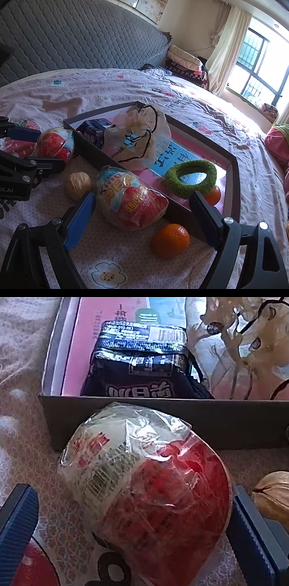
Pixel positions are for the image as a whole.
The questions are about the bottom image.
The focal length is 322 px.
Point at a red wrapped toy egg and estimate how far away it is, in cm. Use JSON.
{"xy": [153, 495], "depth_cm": 9.4}
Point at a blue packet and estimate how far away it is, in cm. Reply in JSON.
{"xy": [143, 360], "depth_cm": 16.3}
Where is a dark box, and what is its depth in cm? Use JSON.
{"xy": [258, 413], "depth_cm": 14.8}
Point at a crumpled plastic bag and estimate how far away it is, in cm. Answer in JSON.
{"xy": [247, 329], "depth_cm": 18.4}
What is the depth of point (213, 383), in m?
0.168
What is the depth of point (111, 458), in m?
0.103
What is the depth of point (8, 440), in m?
0.162
